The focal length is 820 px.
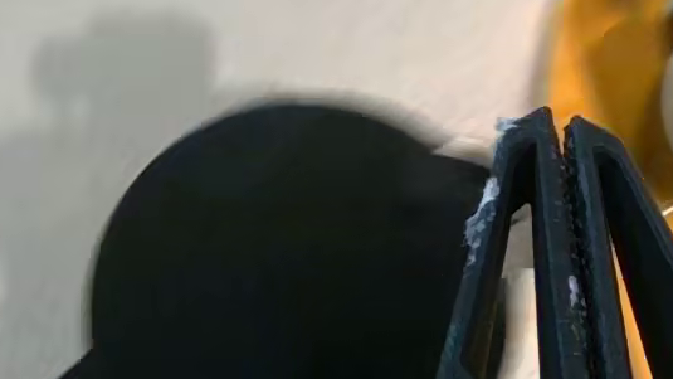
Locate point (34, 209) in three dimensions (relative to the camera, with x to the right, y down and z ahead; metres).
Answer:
(-0.148, 0.010, 0.438)

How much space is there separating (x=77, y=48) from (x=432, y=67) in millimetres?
185

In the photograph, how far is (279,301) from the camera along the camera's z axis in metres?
0.233

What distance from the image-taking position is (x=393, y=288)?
232mm

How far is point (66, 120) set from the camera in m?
0.444

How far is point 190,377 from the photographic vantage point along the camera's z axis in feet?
0.761

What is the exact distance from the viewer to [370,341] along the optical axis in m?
0.231

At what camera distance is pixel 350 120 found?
9.36 inches

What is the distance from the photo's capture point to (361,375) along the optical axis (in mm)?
230

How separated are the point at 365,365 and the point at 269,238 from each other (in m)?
0.045

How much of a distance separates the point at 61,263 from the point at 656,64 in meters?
0.329

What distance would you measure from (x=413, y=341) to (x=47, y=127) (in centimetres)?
28.1

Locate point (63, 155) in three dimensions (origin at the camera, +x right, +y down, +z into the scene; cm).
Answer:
(-13.6, -1.8, 44.1)

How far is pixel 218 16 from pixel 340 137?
235 mm

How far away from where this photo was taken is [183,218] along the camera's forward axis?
0.237 metres

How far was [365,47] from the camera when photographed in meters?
0.444

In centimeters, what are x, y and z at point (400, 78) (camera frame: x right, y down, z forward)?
(3.6, -6.1, 44.0)

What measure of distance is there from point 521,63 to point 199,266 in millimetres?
261
